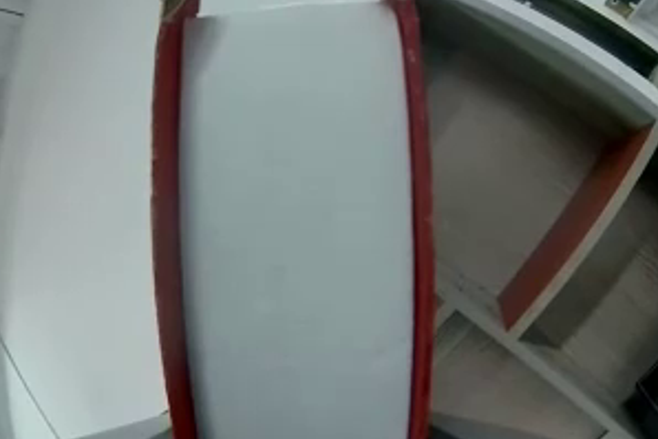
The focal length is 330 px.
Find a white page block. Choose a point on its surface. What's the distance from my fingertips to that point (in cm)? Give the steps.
Where the fingertips would meet: pixel (284, 414), depth: about 10.7 cm
White page block: pixel (290, 340), depth: about 6.6 cm
Ahead = object depth - fingertip depth = 6.6 - 10.7 = -4.1 cm
Right of the fingertips: about 0.4 cm
Down from the fingertips: about -3.6 cm
Distance = sqrt(ahead^2 + right^2 + down^2) = sqrt((-4.1)^2 + 0.4^2 + (-3.6)^2) = 5.5 cm
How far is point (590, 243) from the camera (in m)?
0.241
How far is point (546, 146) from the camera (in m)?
0.350
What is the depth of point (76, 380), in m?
1.005
